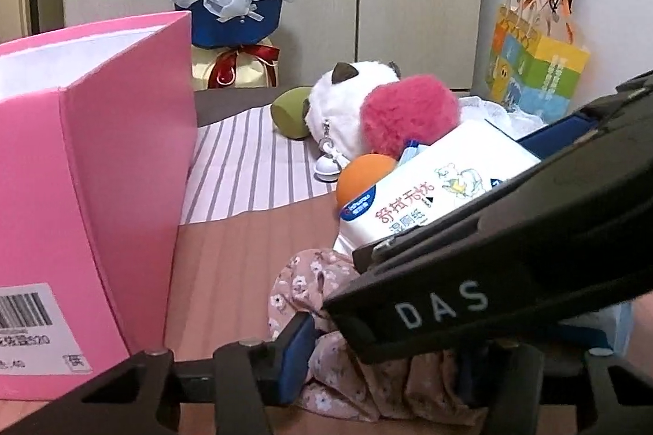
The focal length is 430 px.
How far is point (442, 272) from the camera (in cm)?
7.7
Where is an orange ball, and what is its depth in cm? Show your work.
Position in the image: (372, 166)
Edges: (335, 194), (385, 155)
Span in the image = √((385 - 335)² + (194 - 155)²) = 63 px
Physical span ≈ 3.3 cm
Distance = focal length · physical span / span in the image = 430 · 3.3 / 63 = 22.5 cm
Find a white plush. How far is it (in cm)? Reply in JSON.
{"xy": [337, 104], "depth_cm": 27.5}
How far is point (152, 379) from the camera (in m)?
0.076
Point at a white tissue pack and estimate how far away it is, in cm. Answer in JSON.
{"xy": [475, 156], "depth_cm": 17.7}
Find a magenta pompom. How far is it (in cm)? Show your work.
Position in the image: (417, 107)
Edges: (363, 133), (453, 93)
Span in the image = √((453 - 363)² + (133 - 93)²) = 98 px
Physical span ≈ 5.7 cm
Distance = focal length · physical span / span in the image = 430 · 5.7 / 98 = 25.0 cm
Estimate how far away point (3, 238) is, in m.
0.084
